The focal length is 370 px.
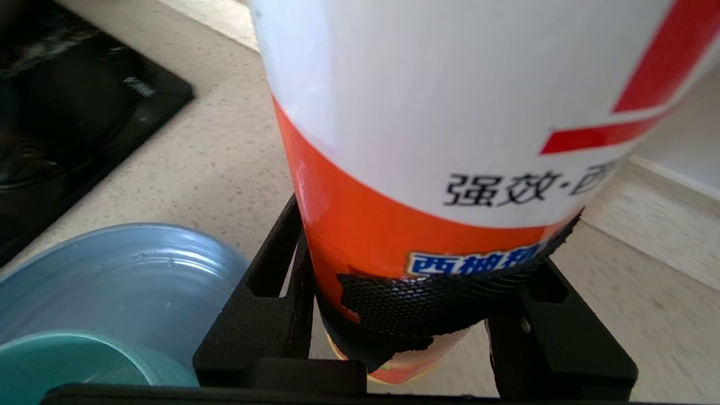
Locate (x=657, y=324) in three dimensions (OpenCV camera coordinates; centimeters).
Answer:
(14.8, 5.9, 18.0)

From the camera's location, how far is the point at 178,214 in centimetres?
23.3

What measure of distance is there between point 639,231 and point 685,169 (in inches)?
1.71

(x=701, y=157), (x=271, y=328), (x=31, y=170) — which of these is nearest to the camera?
(x=271, y=328)

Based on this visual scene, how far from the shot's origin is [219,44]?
1.000 ft

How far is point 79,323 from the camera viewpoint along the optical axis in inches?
7.46

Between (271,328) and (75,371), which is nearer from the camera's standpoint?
(271,328)

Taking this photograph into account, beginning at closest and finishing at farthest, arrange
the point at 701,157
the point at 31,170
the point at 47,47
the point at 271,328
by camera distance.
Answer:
the point at 271,328, the point at 701,157, the point at 31,170, the point at 47,47

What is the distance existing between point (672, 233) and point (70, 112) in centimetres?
41.2

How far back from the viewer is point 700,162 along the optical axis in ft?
0.544

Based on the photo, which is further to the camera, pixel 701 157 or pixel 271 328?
pixel 701 157

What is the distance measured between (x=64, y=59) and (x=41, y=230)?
0.168m

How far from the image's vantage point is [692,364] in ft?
0.562

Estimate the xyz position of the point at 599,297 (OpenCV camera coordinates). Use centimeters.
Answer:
(12.5, 4.7, 18.9)

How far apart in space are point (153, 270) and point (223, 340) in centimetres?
15.0

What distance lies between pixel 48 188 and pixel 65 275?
0.092 metres

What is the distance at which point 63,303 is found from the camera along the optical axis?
189 mm

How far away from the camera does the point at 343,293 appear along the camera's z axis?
8.5 cm

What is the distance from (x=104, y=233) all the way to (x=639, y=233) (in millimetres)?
288

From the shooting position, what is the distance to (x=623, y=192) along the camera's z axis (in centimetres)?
20.0

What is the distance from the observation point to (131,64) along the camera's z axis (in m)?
0.298

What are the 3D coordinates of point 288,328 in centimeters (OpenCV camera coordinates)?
(-1.6, 2.6, 7.9)

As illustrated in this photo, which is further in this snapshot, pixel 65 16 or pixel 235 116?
pixel 65 16
